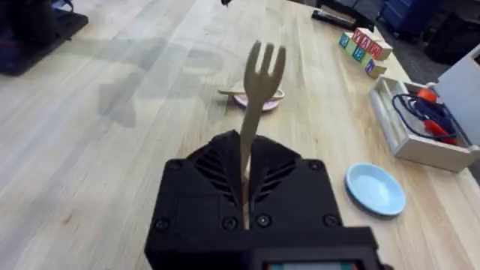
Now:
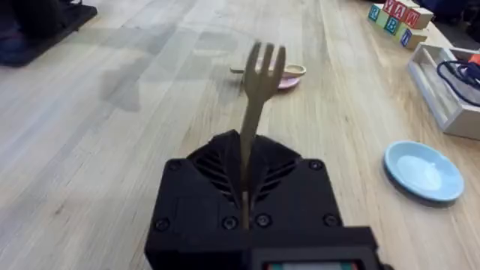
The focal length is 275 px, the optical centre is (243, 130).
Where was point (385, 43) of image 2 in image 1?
[352, 70]
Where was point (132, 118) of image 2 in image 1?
[129, 133]
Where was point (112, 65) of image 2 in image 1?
[106, 79]
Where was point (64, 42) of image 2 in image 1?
[57, 52]
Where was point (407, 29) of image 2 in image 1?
[371, 59]
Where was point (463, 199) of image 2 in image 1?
[404, 213]
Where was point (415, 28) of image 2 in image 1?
[377, 60]
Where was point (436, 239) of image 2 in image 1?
[381, 246]
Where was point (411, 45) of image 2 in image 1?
[373, 74]
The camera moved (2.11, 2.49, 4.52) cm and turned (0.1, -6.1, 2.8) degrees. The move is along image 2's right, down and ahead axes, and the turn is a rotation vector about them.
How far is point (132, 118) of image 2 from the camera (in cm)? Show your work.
Match in image 1: (129, 133)
Lens distortion: small
Corrected for the turn = (129, 133) rotated by (-0.1, 6.1, -2.8) degrees = (162, 138)
Disparity in x = 162 − 132 = 30 px
Pixels from centre = 162 − 243 = -81 px
Depth = (focal length × move right − pixels from centre × move ahead) / disparity = (275 × 2.11 − (-81) × 4.52) / 30 = (580.25 − (-366.12)) / 30 = 946.37 / 30 = 31.5 cm
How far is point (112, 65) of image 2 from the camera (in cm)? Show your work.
Match in image 1: (106, 79)
Lens distortion: small
Corrected for the turn = (106, 79) rotated by (-0.1, 6.1, -2.8) degrees = (139, 88)
Disparity in x = 139 − 112 = 27 px
Pixels from centre = 139 − 243 = -104 px
Depth = (focal length × move right − pixels from centre × move ahead) / disparity = (275 × 2.11 − (-104) × 4.52) / 27 = (580.25 − (-470.08)) / 27 = 1050.33 / 27 = 38.9 cm
